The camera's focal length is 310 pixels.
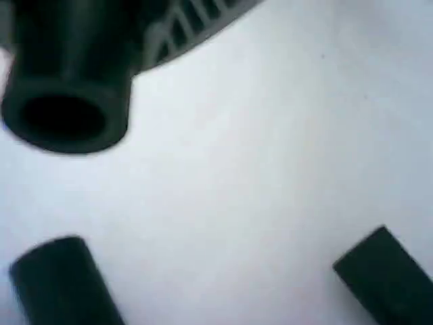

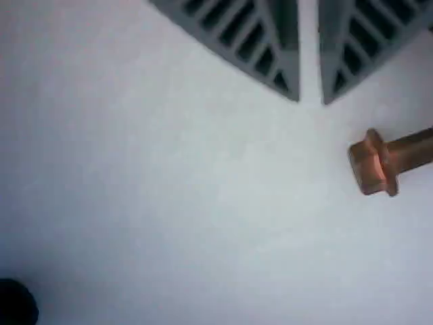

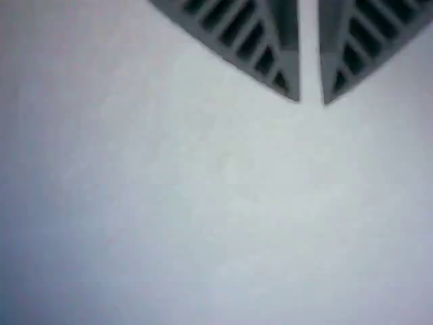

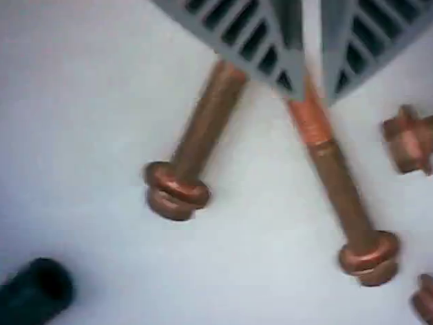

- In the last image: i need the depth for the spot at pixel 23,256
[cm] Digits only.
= 16.5
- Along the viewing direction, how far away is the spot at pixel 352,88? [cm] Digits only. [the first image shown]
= 18.6
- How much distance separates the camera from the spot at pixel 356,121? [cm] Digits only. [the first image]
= 19.5
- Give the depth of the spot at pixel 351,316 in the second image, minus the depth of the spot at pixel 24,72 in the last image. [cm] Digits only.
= -4.9
